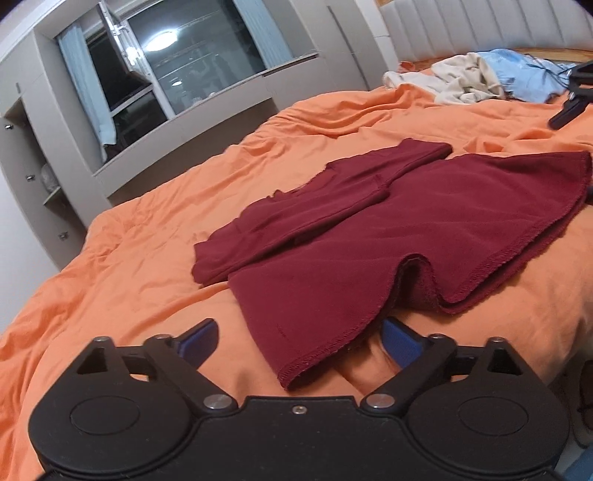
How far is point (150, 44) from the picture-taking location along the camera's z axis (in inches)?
70.46

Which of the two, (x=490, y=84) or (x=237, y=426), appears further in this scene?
(x=490, y=84)

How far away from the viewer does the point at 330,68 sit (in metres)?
1.704

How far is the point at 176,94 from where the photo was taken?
212.4cm

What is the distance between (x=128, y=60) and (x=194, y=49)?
89.9 centimetres

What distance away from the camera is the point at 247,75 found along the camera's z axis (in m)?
2.284

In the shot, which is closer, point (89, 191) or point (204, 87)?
point (89, 191)

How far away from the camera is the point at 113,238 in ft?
3.234

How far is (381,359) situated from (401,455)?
9.6cm

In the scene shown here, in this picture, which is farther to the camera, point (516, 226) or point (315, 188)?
point (315, 188)

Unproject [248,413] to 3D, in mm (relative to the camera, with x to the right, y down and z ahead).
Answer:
(-12, 37, 55)

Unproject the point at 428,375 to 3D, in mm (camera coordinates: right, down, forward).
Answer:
(38, 35, 69)

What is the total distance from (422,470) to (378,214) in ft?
0.998

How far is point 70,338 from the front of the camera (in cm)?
40.2

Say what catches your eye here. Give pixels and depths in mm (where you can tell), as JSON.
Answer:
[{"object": "dark window", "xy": [178, 74]}, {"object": "padded headboard", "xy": [481, 29]}, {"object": "orange bedcover", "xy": [129, 266], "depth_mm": 668}]

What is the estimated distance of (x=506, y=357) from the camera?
0.073 m

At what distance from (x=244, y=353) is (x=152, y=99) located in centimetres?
270.1

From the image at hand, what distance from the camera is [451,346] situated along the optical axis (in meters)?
0.084
